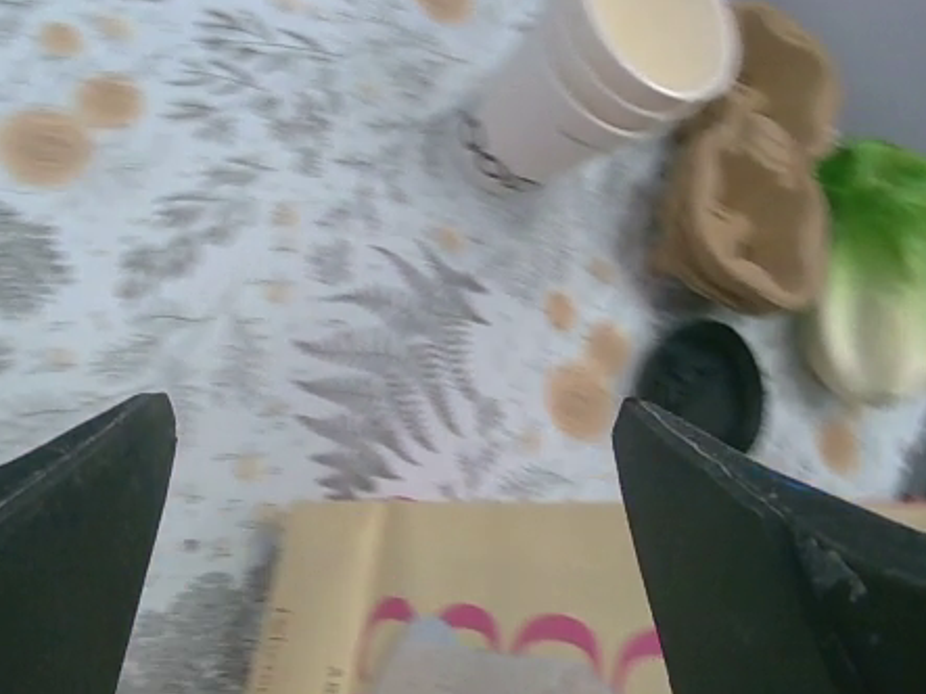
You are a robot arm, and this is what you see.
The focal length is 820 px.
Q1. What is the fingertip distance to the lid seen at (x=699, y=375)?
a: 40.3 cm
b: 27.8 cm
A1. a

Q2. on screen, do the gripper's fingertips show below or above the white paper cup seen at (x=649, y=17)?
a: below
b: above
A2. a

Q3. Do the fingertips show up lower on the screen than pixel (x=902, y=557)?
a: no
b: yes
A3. a

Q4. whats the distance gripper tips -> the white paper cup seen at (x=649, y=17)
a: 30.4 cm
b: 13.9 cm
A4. a

